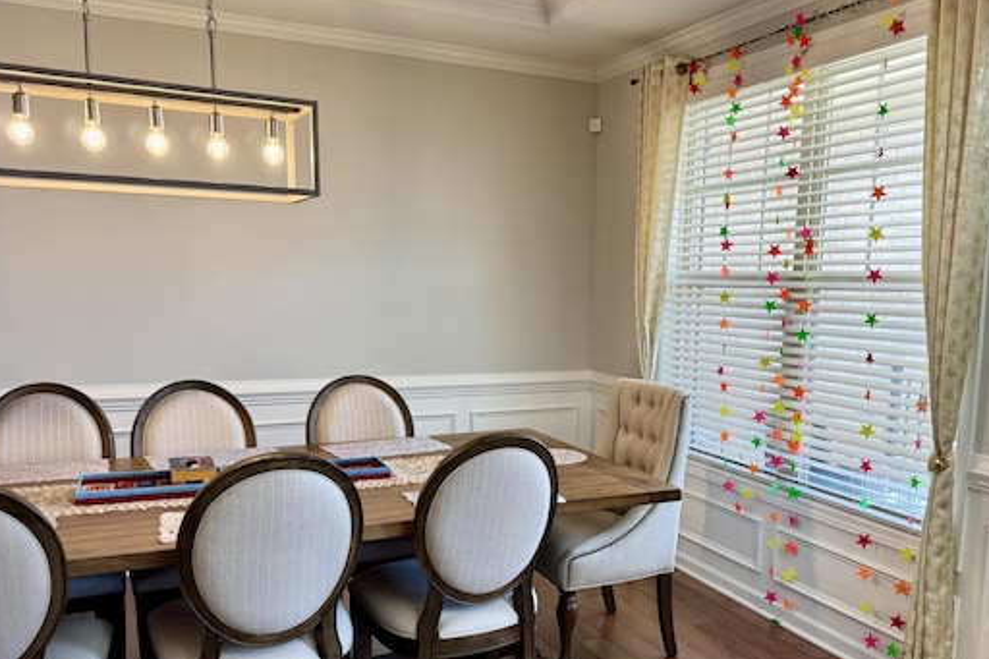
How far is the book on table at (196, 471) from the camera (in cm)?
283.6
